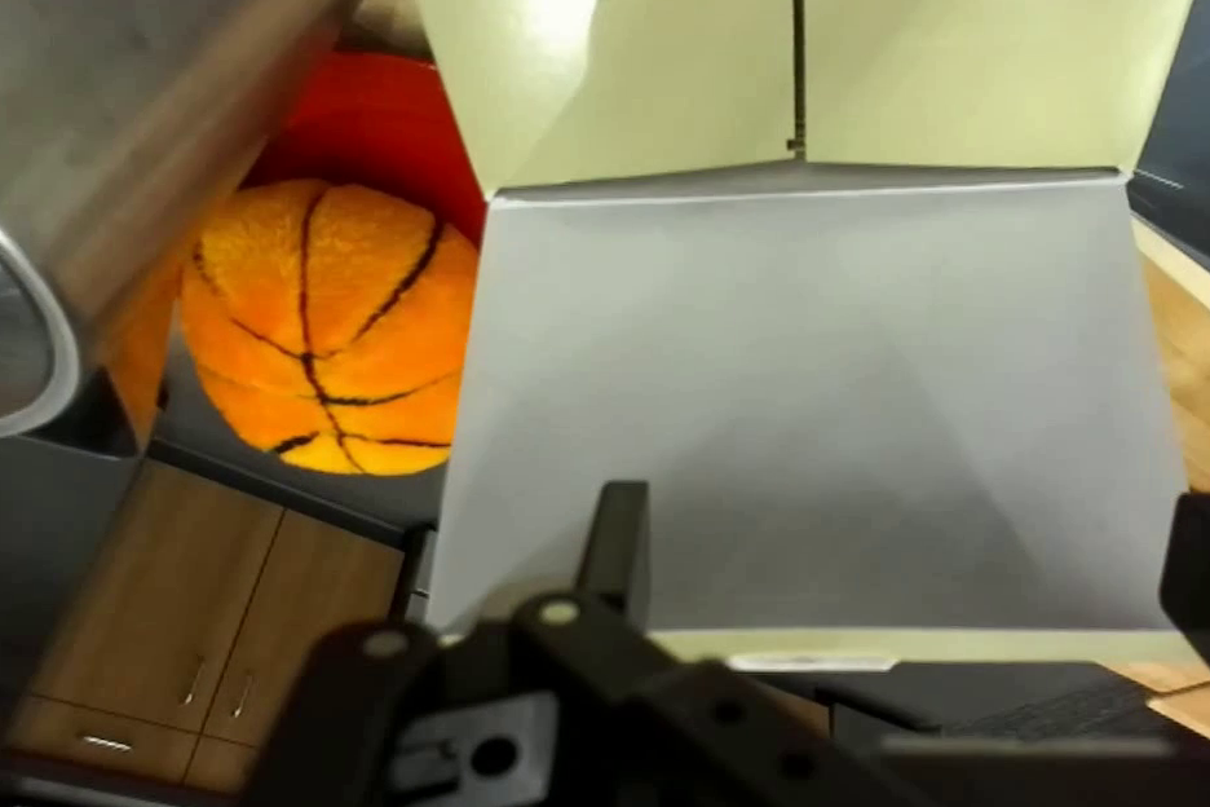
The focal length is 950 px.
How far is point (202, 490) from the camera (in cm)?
222.7
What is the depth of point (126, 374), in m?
0.224
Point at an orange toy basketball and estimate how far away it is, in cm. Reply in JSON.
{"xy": [330, 279], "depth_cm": 37.5}
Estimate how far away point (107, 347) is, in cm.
20.7
